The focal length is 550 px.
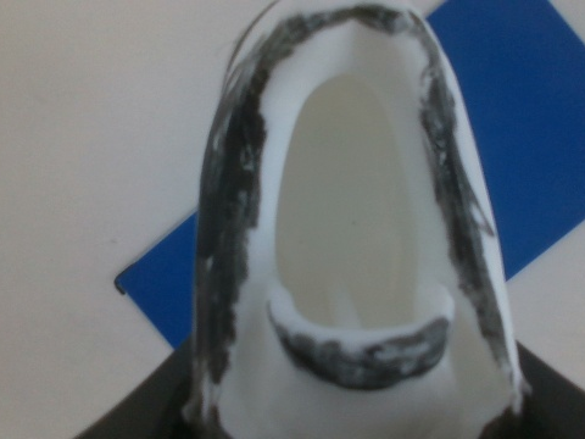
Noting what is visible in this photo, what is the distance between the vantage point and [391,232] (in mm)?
138

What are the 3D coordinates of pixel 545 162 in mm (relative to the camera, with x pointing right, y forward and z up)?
(103, 219, 23)

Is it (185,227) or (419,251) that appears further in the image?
(185,227)

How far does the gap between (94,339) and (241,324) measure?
0.558 ft

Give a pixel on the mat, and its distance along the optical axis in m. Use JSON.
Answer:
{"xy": [547, 134], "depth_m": 0.220}

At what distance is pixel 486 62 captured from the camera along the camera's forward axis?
0.226m

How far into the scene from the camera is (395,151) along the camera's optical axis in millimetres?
139

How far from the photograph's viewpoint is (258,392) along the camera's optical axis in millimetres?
78

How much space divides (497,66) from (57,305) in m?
0.205

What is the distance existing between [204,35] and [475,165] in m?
0.123

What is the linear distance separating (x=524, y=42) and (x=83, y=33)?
18.0 cm

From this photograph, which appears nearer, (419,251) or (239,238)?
(239,238)

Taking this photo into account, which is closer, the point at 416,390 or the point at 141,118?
the point at 416,390

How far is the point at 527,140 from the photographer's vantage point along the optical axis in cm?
22.1

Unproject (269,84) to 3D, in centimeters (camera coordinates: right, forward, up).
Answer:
(-0.4, 10.9, 2.6)

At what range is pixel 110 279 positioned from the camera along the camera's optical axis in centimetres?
23.0

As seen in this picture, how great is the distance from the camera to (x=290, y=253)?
135 mm

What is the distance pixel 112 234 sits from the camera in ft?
0.756
